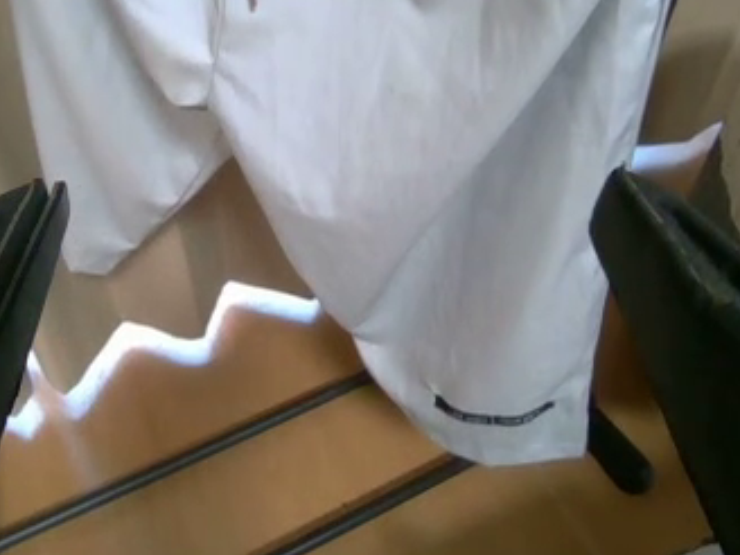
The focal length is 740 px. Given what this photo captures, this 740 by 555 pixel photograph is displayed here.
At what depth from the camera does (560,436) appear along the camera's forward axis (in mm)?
679

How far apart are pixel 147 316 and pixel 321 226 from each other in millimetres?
614

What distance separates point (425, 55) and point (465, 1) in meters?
0.039

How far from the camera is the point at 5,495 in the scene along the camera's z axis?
89.8 cm

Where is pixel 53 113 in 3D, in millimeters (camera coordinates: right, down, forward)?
(-273, -141, 600)

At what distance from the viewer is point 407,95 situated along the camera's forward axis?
420 mm

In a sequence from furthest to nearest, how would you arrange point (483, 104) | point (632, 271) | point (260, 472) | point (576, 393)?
1. point (260, 472)
2. point (576, 393)
3. point (483, 104)
4. point (632, 271)

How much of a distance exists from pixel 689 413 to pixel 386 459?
87.5cm

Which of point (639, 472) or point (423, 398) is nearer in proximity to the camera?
point (423, 398)

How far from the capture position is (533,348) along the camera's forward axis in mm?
563

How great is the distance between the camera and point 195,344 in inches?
41.59

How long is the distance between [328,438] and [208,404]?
0.168m

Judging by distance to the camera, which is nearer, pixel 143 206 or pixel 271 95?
pixel 271 95

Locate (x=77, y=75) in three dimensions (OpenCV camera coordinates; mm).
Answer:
(-226, -156, 541)

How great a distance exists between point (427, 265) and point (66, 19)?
0.317 metres

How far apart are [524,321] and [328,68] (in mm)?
228

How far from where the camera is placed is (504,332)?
558 mm

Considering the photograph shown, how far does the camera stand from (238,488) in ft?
3.058

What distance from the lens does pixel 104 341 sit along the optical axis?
1.015 meters

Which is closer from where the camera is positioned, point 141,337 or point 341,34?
point 341,34

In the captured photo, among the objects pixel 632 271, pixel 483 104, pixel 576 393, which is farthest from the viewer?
pixel 576 393

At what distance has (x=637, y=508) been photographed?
970mm

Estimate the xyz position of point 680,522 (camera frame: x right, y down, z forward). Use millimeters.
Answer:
(366, 292, 962)
